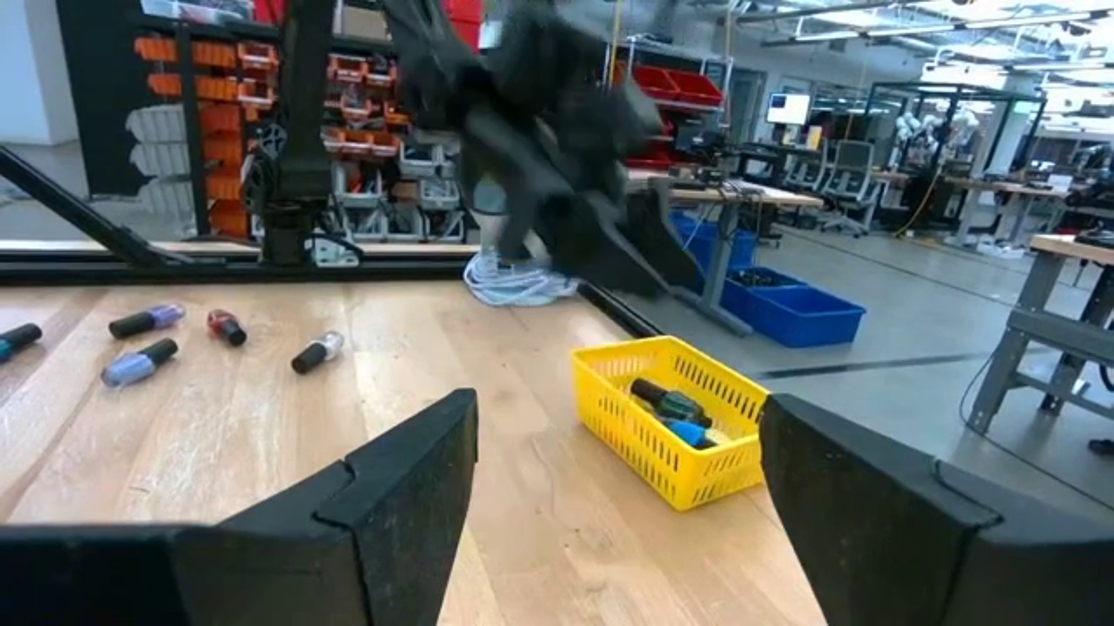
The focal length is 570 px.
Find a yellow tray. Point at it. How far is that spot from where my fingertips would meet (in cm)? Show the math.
Where the fingertips would meet: at (614, 411), depth ≈ 10.9 cm
Yellow tray: at (693, 477), depth ≈ 34.4 cm
Forward = object depth - fingertip depth = 34.4 - 10.9 = 23.5 cm
Right of the fingertips ≈ 7.1 cm
Down from the fingertips ≈ 8.0 cm
Total distance = sqrt(forward^2 + right^2 + down^2) = sqrt(23.5^2 + 7.1^2 + 8.0^2) = 25.8 cm
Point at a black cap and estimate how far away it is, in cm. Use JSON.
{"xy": [315, 353], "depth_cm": 48.4}
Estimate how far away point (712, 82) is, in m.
4.80
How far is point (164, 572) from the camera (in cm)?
3.6
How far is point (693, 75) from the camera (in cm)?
467.6
